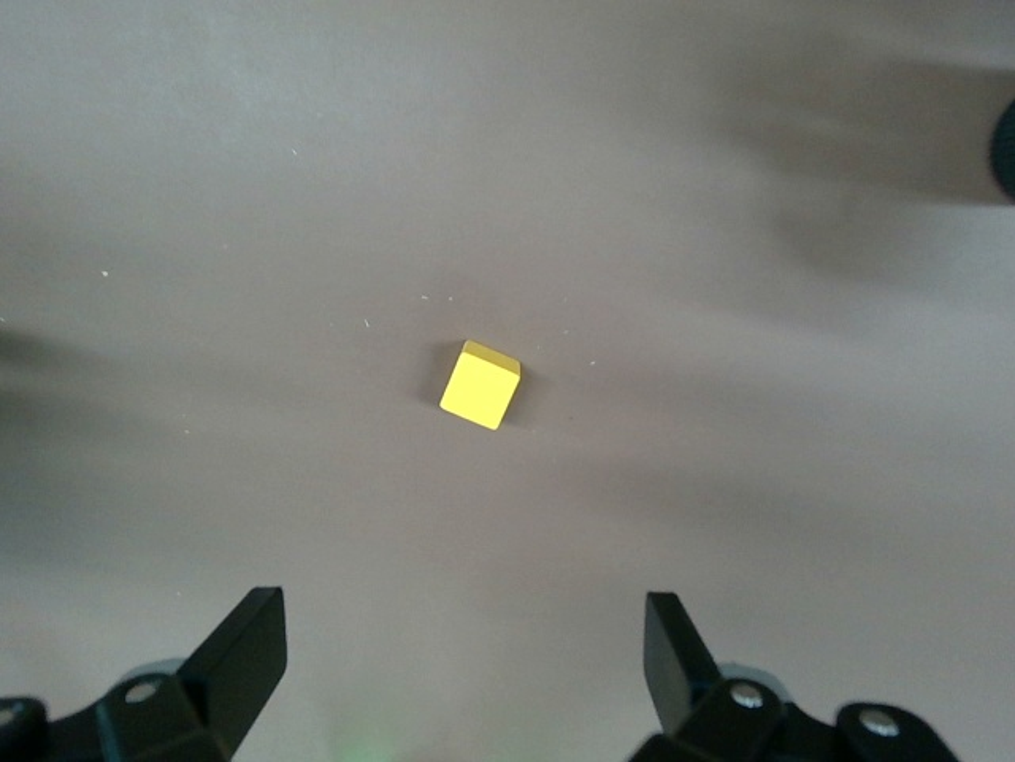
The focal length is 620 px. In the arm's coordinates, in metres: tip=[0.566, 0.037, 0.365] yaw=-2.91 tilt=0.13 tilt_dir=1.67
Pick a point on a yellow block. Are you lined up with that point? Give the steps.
Yellow block: at (484, 377)
Spot straight below the gripper: (501, 348)
Error right in the image: about -0.012 m
Error up in the image: about -0.014 m
Image right, in the arm's axes = (cos(yaw), sin(yaw)) = (cos(-2.91), sin(-2.91)) = (-0.973, -0.230)
Image up, in the arm's axes = (-sin(yaw), cos(yaw)) = (0.230, -0.973)
Move = error right * image right + error up * image up = -0.012 * (-0.973, -0.230) + (-0.014) * (0.230, -0.973) = (0.008, 0.016) m
Goal = tip + move = (0.566, 0.037) + (0.008, 0.016) = (0.574, 0.053) m
Distance to move = sqrt(0.008^2 + 0.016^2) = 0.018 m
Lined up (within 0.02 m)? 0.018 < 0.02, so yes
